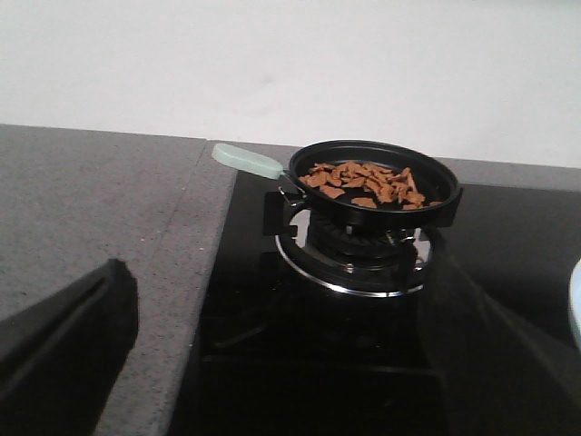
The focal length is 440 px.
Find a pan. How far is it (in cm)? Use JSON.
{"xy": [437, 182], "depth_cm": 45.8}
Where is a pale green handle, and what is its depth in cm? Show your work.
Pixel: (232, 156)
Edges: (212, 150), (282, 172)
Apparent size = sqrt((282 - 212)^2 + (172 - 150)^2) = 73 px
Actual size ≈ 6.4 cm
Depth = focal length * actual size / apparent size = 440 * 6.4 / 73 = 38.6 cm
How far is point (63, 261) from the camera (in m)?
0.418
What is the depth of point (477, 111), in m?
0.686
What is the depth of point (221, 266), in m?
0.427
